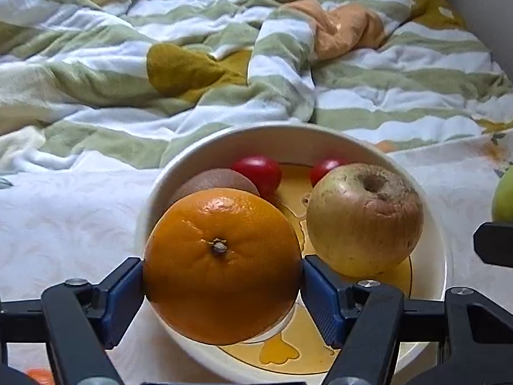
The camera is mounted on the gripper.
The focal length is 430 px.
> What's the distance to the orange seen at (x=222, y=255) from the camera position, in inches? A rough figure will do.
5 in
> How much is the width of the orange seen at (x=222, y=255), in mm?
50 mm
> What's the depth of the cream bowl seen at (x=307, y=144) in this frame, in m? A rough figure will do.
0.32 m
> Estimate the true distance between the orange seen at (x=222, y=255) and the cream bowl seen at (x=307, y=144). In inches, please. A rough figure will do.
8 in
